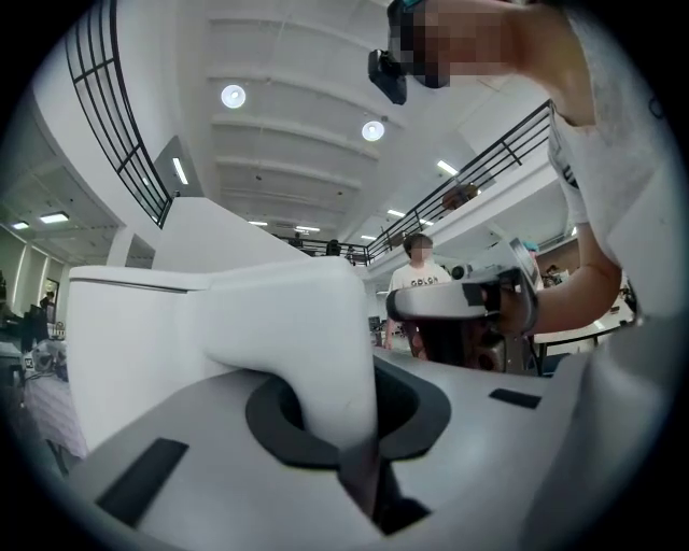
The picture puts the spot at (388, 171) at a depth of 14.6 feet.
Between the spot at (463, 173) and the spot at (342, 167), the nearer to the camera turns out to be the spot at (463, 173).
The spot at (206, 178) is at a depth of 11.3 feet.
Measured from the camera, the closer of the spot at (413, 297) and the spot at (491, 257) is the spot at (413, 297).
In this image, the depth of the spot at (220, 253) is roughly 8.2 feet.
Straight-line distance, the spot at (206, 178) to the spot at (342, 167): 13.6 feet.
